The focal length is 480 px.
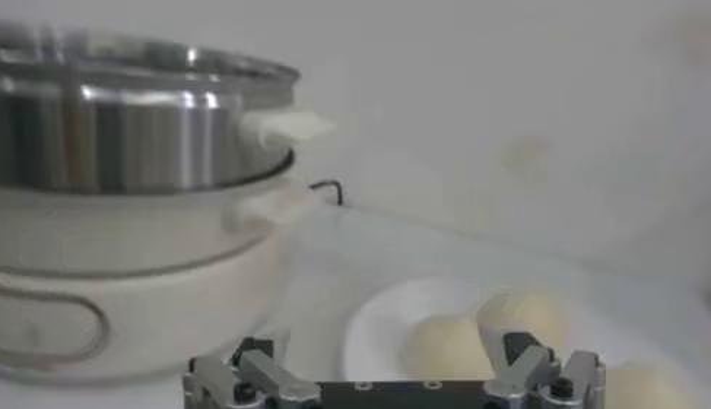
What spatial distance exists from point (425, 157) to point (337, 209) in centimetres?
14.3

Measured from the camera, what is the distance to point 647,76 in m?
0.54

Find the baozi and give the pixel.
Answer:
(447,345)

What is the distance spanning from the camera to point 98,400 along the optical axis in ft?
0.95

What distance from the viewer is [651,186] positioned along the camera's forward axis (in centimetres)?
56.5

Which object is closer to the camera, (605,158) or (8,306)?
(8,306)

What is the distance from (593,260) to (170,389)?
524mm

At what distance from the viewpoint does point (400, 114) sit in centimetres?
66.8

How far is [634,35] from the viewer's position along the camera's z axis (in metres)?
0.54

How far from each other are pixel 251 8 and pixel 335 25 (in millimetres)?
144

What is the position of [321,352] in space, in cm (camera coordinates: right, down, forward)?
(-2.8, 12.4, 39.6)

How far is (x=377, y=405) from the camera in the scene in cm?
15.2

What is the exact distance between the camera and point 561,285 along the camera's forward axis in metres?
0.60

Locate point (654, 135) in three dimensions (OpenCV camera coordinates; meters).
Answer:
(0.348, -0.080, 0.553)

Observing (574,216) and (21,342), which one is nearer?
(21,342)

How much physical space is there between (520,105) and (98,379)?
0.53 metres

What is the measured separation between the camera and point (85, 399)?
28.6cm

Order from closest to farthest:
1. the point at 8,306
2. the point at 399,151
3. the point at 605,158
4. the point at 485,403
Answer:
the point at 485,403 → the point at 8,306 → the point at 605,158 → the point at 399,151
